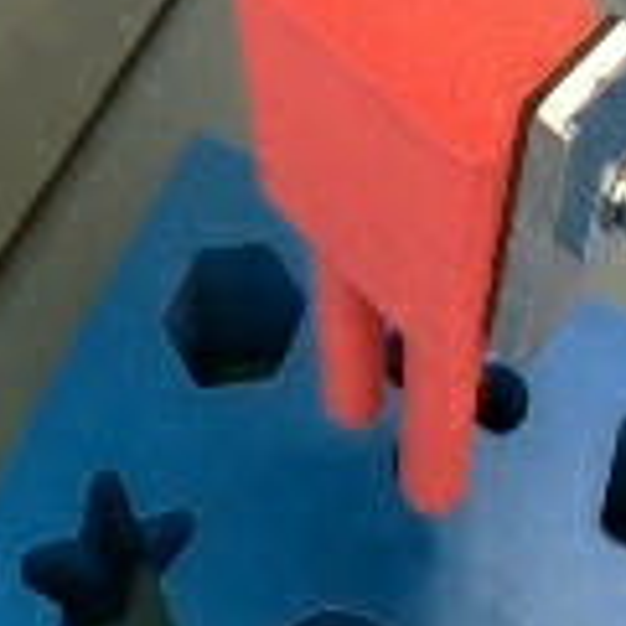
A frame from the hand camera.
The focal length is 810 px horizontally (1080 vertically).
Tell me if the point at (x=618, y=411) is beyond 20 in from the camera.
No
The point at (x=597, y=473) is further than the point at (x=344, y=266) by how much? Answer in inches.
Roughly 2.7 in
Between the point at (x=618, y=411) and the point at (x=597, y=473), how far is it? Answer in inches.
Roughly 0.7 in
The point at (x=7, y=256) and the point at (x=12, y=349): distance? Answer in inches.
Roughly 1.4 in
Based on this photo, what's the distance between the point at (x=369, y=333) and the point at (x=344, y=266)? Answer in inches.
Roughly 1.4 in
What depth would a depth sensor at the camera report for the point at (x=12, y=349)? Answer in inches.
Roughly 12.1 in
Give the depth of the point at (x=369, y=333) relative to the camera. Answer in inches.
Roughly 7.3 in
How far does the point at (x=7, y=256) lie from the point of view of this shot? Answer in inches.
Roughly 13.0 in
